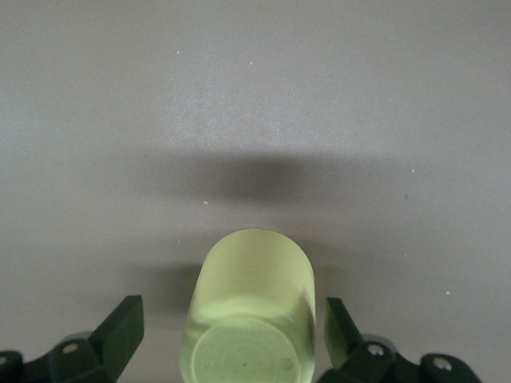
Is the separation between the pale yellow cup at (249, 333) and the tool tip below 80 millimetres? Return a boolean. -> True
